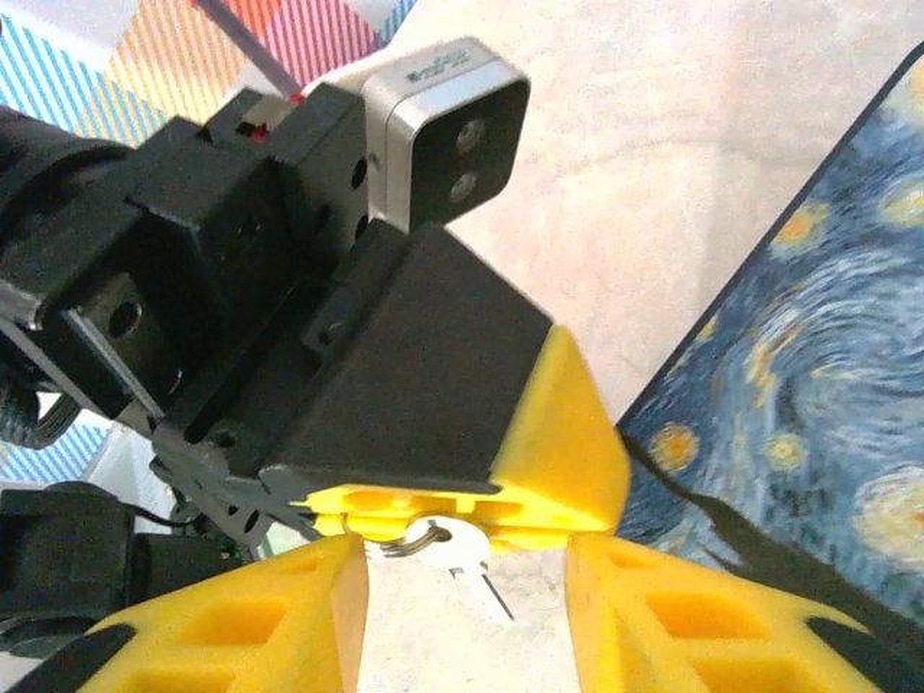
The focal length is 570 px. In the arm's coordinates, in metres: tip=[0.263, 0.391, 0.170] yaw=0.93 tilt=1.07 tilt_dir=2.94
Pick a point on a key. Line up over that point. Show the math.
Key: pixel (459, 568)
Going straight down, the gripper lands at: (730, 594)
Error right in the picture ≈ -0.023 m
Error up in the picture ≈ 0.003 m
Picture right, in the arm's axes = (cos(yaw), sin(yaw)) = (cos(0.93), sin(0.93)) = (0.598, 0.802)
Picture up, in the arm's axes = (-sin(yaw), cos(yaw)) = (-0.802, 0.598)
Move = error right * picture right + error up * picture up = -0.023 * (0.598, 0.802) + 0.003 * (-0.802, 0.598) = (-0.016, -0.017) m
Target = tip + move = (0.263, 0.391) + (-0.016, -0.017) = (0.247, 0.374) m
Distance to move = sqrt((-0.016)^2 + (-0.017)^2) = 0.023 m
Already lined up (within 0.02 m)? 0.023 >= 0.02, so no
